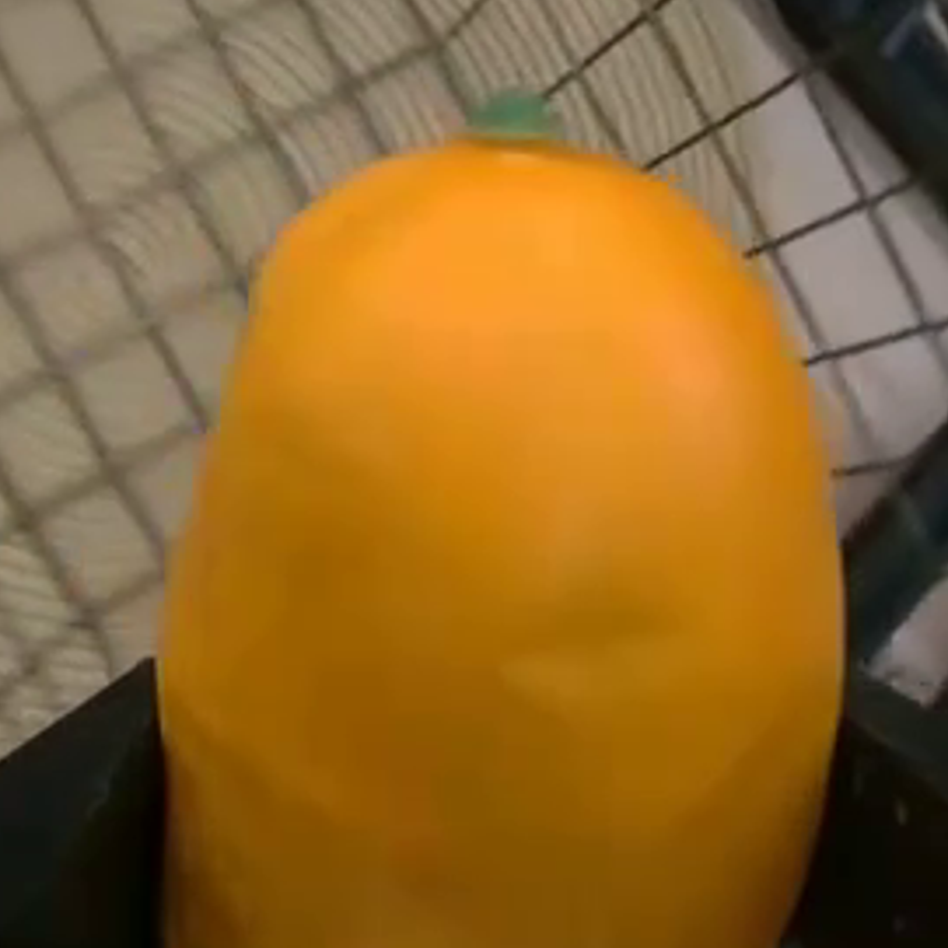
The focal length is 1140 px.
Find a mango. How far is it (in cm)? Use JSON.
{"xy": [505, 631], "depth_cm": 7.5}
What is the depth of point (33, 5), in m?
0.283
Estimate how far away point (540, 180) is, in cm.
8.4
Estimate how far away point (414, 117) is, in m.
0.304
